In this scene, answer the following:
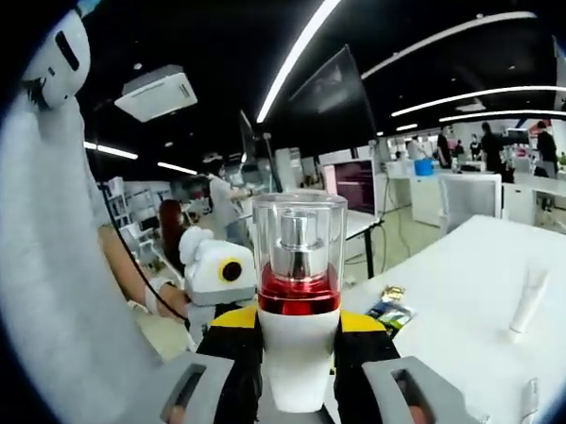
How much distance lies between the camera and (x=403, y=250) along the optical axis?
2026 millimetres

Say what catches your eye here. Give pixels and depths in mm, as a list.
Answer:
- pump bottle (299, 350): 79 mm

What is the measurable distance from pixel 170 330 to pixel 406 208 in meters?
4.362

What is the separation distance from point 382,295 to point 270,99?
139.96 inches

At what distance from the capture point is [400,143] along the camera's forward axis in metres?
4.740

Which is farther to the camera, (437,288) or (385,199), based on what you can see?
(385,199)

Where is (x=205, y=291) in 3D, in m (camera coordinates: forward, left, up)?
(0.179, 0.079, -0.078)

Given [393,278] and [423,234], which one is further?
[423,234]

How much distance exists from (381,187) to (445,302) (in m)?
3.580

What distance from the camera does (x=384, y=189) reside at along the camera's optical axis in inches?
138.99

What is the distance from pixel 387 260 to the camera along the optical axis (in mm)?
1947

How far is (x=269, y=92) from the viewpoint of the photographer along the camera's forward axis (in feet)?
9.544

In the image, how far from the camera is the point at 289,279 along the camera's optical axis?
0.078m

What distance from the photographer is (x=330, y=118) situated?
2.290 feet

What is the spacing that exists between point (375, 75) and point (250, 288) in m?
4.045

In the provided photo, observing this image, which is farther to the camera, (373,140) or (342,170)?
(342,170)

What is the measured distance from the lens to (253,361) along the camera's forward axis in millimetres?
60

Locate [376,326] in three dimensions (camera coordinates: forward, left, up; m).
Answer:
(0.078, -0.045, -0.056)
